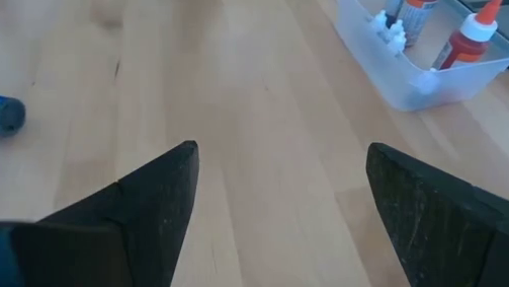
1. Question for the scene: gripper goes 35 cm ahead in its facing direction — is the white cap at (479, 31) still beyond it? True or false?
False
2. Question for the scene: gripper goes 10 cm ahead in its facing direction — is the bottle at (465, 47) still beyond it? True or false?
True
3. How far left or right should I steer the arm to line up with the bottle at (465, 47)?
Right: 20.5 cm
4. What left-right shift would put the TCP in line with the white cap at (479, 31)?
Right: 21.1 cm
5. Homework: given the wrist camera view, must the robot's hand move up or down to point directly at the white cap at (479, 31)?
Up
